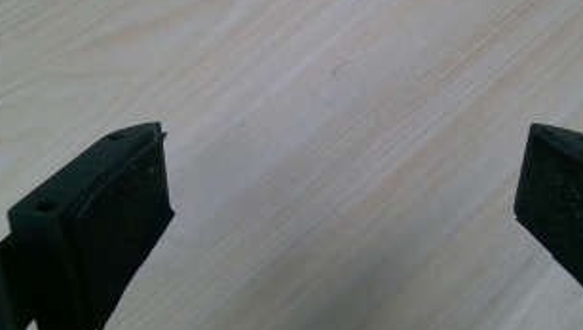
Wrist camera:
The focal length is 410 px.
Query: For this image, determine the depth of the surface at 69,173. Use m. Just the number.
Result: 0.080
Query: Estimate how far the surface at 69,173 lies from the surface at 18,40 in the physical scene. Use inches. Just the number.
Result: 5.4
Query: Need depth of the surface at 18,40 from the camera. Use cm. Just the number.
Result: 17.9
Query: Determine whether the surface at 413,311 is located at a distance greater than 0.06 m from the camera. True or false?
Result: True
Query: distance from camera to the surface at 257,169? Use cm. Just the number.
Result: 15.1
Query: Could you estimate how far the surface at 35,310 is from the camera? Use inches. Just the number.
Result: 2.9
